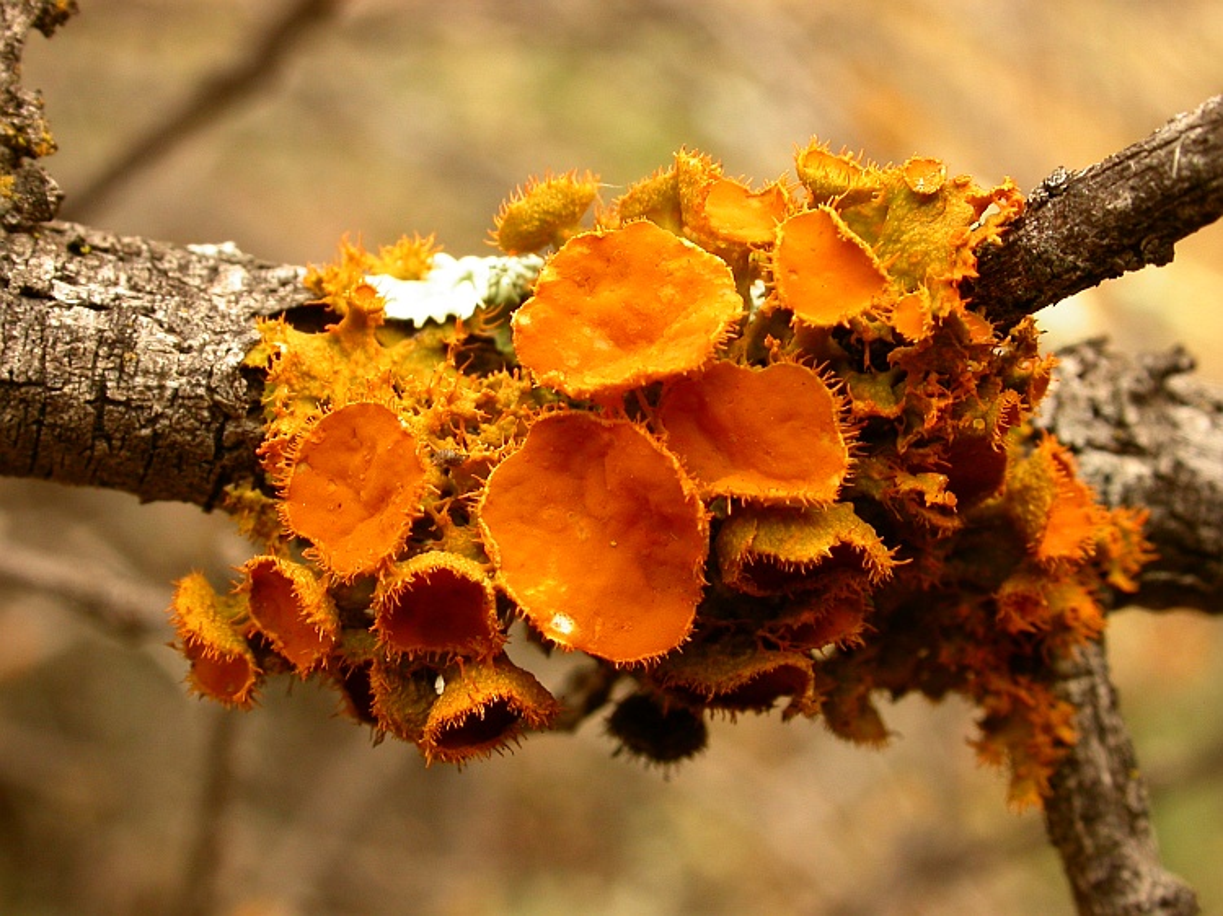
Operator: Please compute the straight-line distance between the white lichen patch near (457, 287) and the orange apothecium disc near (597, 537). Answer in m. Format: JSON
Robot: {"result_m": 0.014}
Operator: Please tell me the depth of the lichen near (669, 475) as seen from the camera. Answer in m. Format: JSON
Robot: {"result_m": 0.057}
